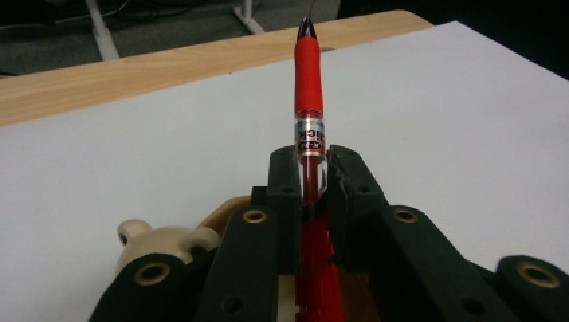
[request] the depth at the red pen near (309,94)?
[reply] Estimated at 0.101 m.
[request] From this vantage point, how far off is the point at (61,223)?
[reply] Roughly 0.174 m.
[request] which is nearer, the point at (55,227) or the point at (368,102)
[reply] The closer one is the point at (55,227).
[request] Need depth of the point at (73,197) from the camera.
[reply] Somewhere near 0.186 m.
